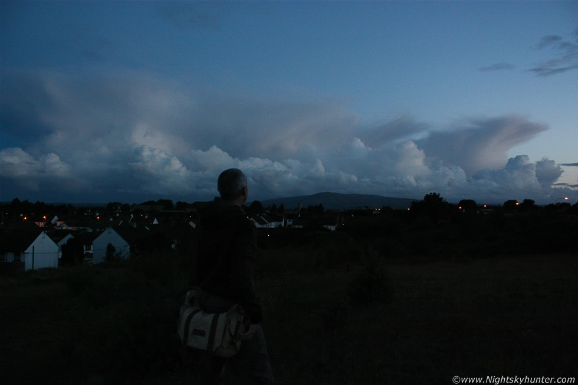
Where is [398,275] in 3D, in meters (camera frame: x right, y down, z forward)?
(3.66, 2.75, 13.42)

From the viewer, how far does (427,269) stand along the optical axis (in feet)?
51.8

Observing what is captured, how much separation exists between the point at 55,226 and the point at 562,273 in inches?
3336

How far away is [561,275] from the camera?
11.4 meters

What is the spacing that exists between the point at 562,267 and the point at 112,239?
40.3 m

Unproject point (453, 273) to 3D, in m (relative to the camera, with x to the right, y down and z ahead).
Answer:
(5.51, 2.70, 13.48)

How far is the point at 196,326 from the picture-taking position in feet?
7.79

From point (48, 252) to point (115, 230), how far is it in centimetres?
681

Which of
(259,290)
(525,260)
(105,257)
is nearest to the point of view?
(259,290)

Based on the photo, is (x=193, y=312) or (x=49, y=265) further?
(x=49, y=265)

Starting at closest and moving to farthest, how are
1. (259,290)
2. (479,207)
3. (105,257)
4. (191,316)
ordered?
(191,316), (259,290), (105,257), (479,207)

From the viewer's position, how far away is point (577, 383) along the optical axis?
11.7 feet

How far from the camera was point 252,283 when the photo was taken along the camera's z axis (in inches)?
94.8

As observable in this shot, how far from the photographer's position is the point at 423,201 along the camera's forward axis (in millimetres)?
46156

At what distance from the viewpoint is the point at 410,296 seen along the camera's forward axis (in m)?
8.34

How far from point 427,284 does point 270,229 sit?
30.3 meters

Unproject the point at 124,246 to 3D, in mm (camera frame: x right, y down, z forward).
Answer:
(-16146, 5315, 39531)

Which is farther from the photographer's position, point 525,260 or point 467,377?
point 525,260

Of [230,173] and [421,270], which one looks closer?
[230,173]

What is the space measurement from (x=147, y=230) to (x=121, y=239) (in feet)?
9.99

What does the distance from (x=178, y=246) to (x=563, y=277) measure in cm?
1334

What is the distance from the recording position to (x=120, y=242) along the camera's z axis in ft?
140

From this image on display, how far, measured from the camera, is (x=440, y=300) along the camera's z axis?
743 centimetres
